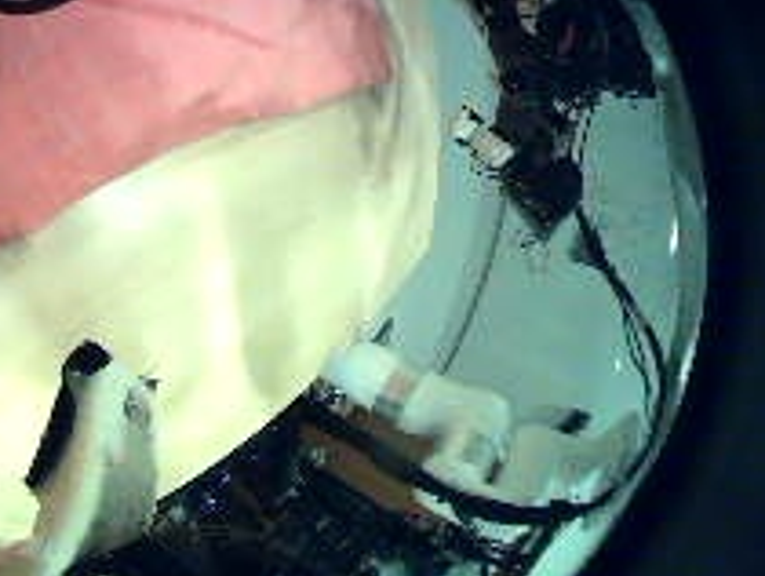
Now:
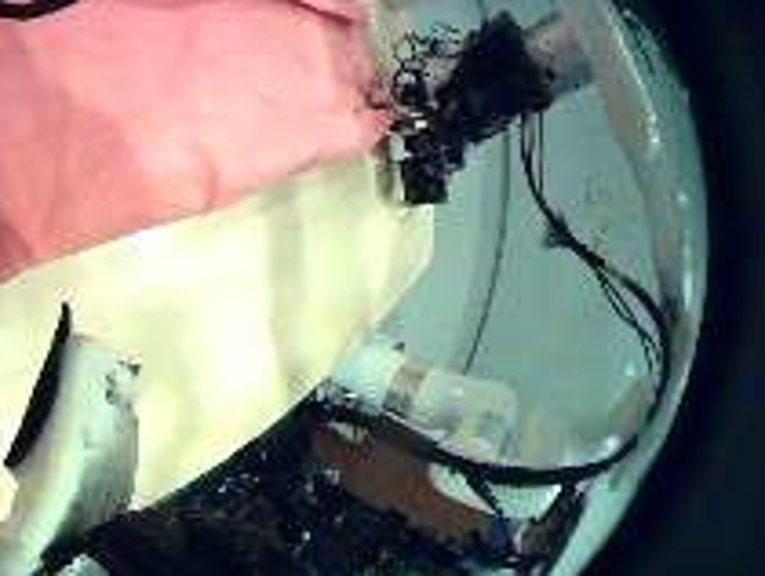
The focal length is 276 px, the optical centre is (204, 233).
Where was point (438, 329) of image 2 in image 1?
[430, 306]
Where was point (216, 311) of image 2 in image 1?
[186, 345]
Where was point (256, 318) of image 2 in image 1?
[235, 343]
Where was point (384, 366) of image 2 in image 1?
[376, 368]
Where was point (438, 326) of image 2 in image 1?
[430, 303]
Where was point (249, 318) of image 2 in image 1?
[227, 345]
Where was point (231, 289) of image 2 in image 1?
[203, 319]
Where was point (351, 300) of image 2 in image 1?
[345, 303]
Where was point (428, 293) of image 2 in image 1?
[421, 270]
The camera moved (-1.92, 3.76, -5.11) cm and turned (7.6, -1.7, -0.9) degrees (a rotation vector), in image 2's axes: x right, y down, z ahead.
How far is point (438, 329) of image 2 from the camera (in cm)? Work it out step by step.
Match in image 1: (430, 306)
Lens distortion: too large to triangulate
Depth by eye ~ 95.8 cm
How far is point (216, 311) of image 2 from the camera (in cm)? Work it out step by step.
Match in image 1: (186, 345)
Lens distortion: small
With the camera's turn undone = (186, 345) rotated by (-7.6, 1.7, 0.9) degrees = (191, 390)
Parallax in y = 390 - 311 = 79 px
Pixels from centre = 390 - 233 = 157 px
Depth = (focal length * move down - pixels from centre * move ahead) / parallax = (276 * 3.76 - 157 * (-5.11)) / 79 = (1037.76 - (-802.27)) / 79 = 1840.03 / 79 = 23.3 cm
